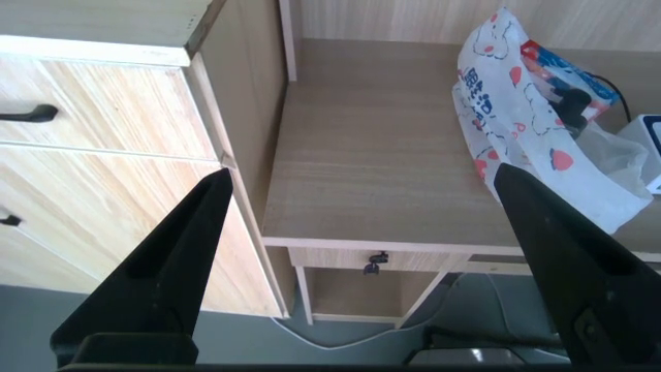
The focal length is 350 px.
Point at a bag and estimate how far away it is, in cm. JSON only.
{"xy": [527, 114], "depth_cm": 44.2}
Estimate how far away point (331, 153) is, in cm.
54.7
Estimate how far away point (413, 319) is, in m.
1.071
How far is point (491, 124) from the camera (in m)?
0.486
